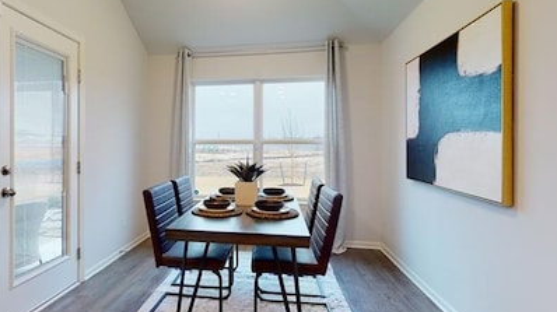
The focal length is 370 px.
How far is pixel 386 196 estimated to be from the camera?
437 centimetres

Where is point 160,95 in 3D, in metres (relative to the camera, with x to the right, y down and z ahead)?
(-1.55, -0.77, 4.63)

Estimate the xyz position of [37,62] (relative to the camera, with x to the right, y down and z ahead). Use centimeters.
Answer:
(-173, -67, 243)

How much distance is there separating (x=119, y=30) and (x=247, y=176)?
223 cm

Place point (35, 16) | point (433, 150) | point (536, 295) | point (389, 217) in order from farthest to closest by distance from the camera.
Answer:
point (389, 217) > point (433, 150) > point (35, 16) > point (536, 295)

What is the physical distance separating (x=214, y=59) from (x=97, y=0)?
163 centimetres

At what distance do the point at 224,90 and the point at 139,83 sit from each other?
42.6 inches

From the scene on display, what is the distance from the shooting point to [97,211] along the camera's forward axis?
323cm

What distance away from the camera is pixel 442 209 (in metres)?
2.92

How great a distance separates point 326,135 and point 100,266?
9.35 feet

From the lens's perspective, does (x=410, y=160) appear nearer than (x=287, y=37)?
Yes

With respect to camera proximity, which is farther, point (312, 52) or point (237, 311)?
point (312, 52)

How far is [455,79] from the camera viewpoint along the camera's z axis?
268 cm

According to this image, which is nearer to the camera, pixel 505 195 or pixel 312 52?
pixel 505 195

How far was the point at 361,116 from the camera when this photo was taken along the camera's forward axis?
457cm

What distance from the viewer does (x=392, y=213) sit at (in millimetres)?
4167

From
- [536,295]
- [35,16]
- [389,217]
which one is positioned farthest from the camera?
[389,217]

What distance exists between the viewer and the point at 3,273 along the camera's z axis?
2025mm

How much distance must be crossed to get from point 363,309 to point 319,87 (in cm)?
278

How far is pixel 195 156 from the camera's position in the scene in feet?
15.6

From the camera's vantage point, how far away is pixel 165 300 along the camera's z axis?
8.73ft

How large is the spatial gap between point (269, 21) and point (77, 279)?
3293 millimetres

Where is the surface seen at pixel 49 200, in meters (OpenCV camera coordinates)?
(-1.77, 0.34, 2.57)
